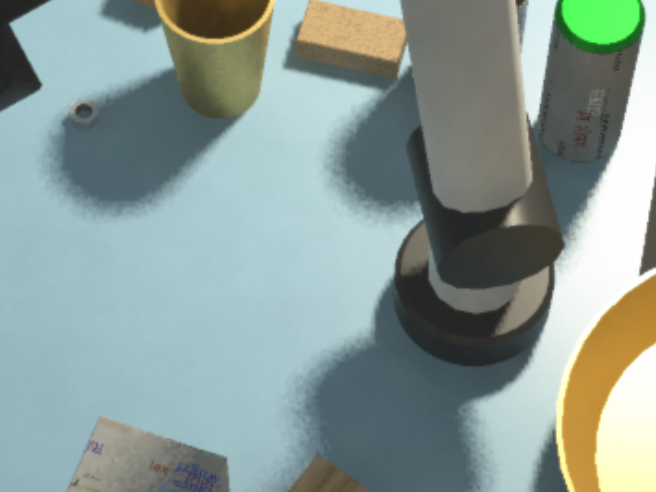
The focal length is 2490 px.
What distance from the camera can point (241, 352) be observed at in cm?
148.7

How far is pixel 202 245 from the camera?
4.988ft

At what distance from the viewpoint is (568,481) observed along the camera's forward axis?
139.8 cm

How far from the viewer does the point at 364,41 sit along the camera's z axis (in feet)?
5.133
